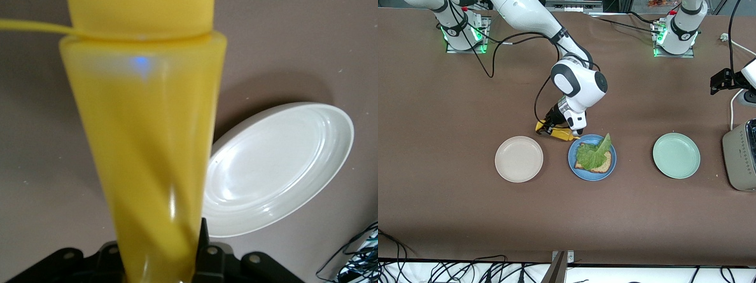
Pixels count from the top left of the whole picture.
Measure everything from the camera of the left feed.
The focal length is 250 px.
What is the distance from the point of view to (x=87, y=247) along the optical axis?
0.277 metres

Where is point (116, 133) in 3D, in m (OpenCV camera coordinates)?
(-0.039, -0.004, 0.132)

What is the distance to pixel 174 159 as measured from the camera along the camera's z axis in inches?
5.94

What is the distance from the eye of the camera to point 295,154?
0.930ft

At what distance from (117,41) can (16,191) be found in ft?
0.482

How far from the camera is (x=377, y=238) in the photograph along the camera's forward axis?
733mm

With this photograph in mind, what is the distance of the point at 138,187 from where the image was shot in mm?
134

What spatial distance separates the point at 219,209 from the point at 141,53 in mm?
219

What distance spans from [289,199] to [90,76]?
0.963ft

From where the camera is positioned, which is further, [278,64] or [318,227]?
[318,227]

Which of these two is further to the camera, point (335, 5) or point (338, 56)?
point (338, 56)

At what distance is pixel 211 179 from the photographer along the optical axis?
255 mm

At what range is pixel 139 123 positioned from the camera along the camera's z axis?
135 millimetres

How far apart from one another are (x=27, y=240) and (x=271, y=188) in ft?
0.907

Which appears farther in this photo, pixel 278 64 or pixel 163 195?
pixel 278 64

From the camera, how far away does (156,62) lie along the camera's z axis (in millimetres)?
141

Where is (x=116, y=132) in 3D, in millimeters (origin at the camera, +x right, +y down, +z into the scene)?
(-39, -5, 132)
